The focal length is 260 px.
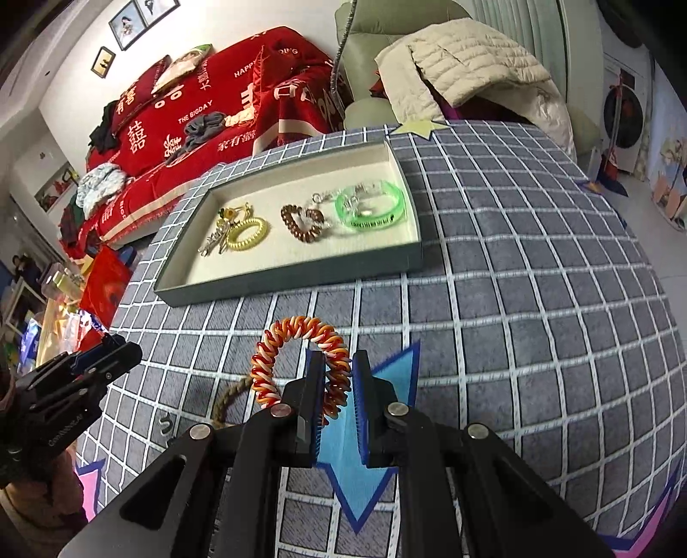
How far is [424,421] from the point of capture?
2.84 inches

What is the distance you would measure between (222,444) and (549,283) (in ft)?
0.820

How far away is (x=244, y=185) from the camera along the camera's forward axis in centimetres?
36.9

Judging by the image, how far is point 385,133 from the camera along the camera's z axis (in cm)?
39.5

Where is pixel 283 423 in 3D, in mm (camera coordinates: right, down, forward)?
(-17, 41, 75)

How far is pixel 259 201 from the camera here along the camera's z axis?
1.155 feet

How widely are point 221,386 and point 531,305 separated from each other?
26.5 centimetres

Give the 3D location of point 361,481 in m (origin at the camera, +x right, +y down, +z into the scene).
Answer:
(0.016, 0.119, 0.136)

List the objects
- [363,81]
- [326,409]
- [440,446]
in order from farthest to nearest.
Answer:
[363,81]
[326,409]
[440,446]

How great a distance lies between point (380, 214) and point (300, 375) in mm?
164

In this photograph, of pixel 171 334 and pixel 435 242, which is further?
pixel 171 334

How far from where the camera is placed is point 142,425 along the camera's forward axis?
0.194 meters

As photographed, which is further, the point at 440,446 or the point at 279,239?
the point at 279,239

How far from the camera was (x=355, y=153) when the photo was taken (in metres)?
0.328

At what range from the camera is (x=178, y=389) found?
8.26 inches

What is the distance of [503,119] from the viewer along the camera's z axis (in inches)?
19.23

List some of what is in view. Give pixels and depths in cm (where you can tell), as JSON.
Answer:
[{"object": "orange-and-white coil hair tie", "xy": [296, 344]}, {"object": "green-walled tray", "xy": [296, 275], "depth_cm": 22.3}]
